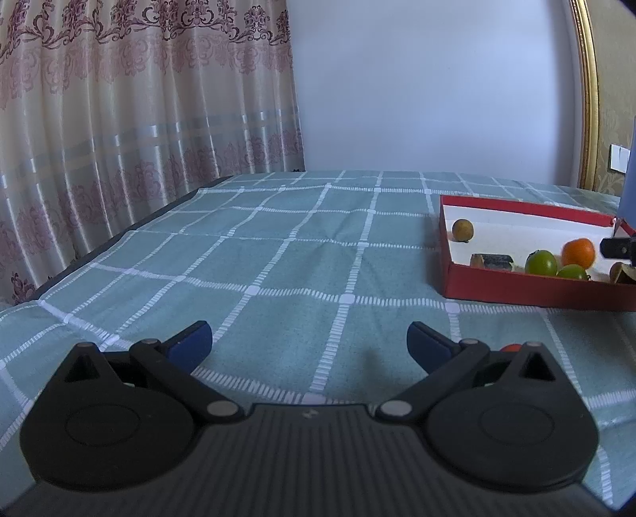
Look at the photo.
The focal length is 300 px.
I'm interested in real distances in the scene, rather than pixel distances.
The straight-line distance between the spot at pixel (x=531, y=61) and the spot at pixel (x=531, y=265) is 1.03 meters.
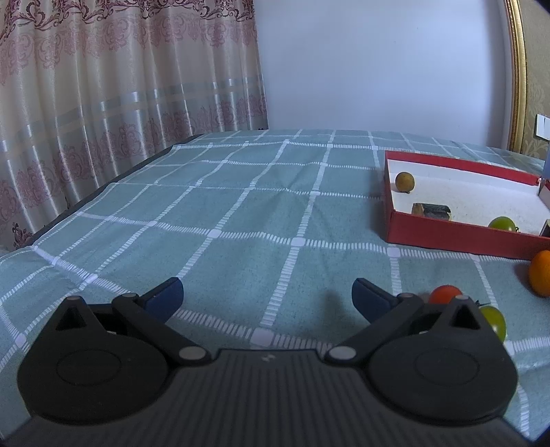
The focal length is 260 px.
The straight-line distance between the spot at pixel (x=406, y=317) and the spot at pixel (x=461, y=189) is 0.32 meters.
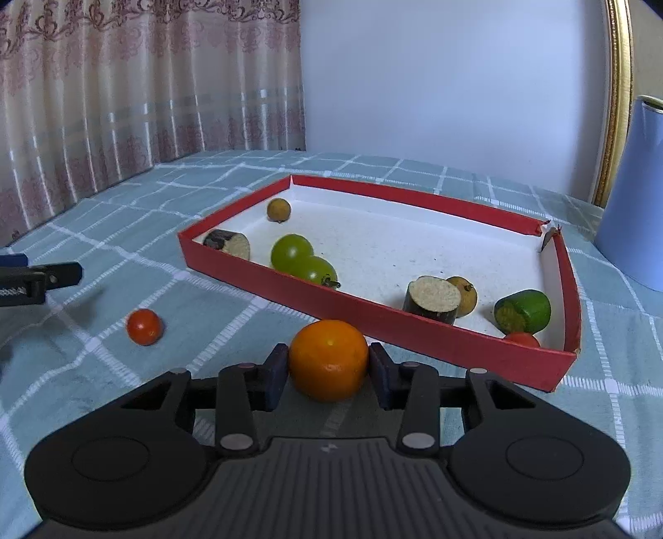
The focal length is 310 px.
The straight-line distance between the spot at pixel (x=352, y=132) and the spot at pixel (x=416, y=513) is 1.30 meters.
